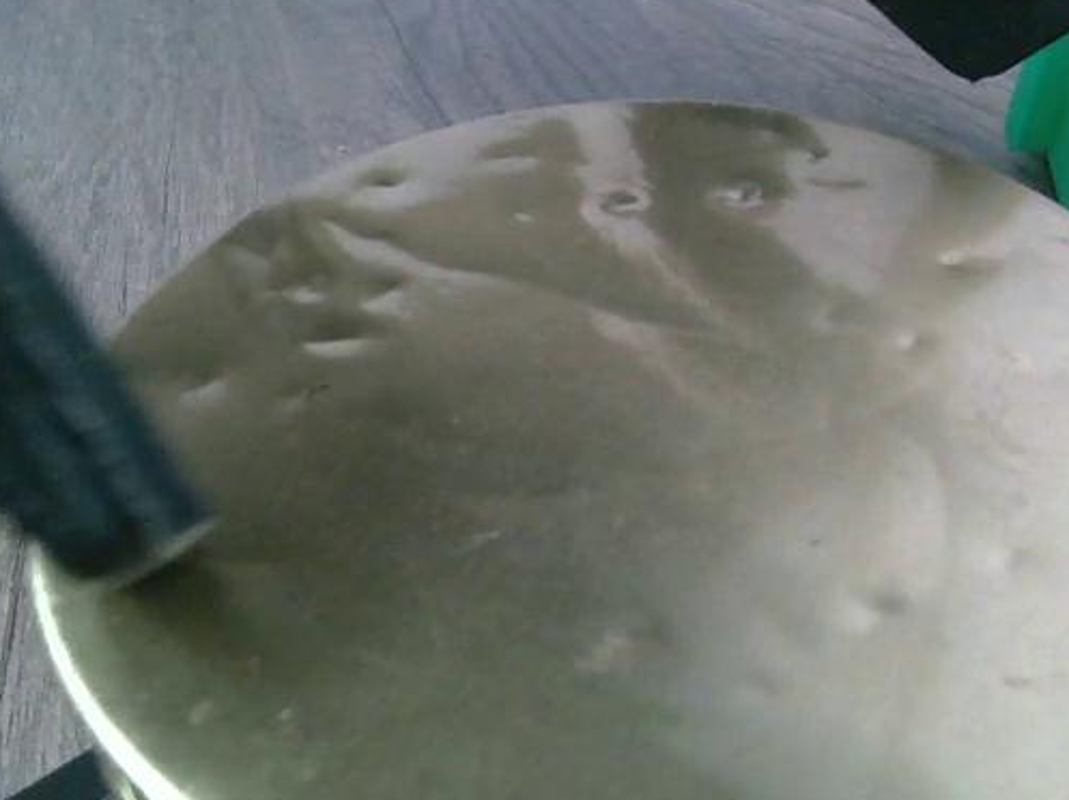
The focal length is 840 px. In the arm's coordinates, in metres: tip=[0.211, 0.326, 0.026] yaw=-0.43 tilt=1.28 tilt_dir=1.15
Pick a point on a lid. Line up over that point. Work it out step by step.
Lid: pixel (736, 508)
Spot straight below the gripper: (652, 687)
Offset right in the picture ≈ 0.006 m
Offset up in the picture ≈ -0.016 m (as if seen from straight overhead; perspective puts the point's pixel above the landing spot)
Picture right, in the arm's axes = (cos(yaw), sin(yaw)) = (cos(-0.43), sin(-0.43)) = (0.909, -0.417)
Picture up, in the arm's axes = (-sin(yaw), cos(yaw)) = (0.417, 0.909)
Move = offset right × picture right + offset up × picture up = 0.006 × (0.909, -0.417) + (-0.016) × (0.417, 0.909) = (-0.001, -0.017) m
Goal = tip + move = (0.211, 0.326) + (-0.001, -0.017) = (0.210, 0.309) m
Distance to move = √((-0.001)² + (-0.017)²) = 0.017 m
Lined up to begin with (within 0.02 m)? 0.017 < 0.02, so yes
